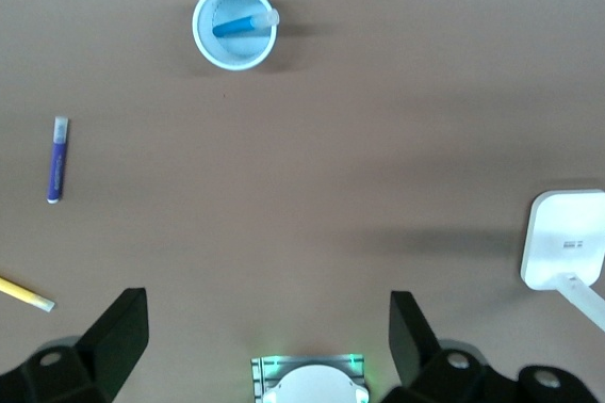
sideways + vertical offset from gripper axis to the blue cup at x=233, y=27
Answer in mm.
The gripper should go 67 mm left and 170 mm up.

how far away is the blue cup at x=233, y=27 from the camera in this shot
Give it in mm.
Roughly 505 mm.

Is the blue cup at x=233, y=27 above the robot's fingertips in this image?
Yes.

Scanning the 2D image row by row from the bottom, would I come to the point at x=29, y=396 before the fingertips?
Yes.

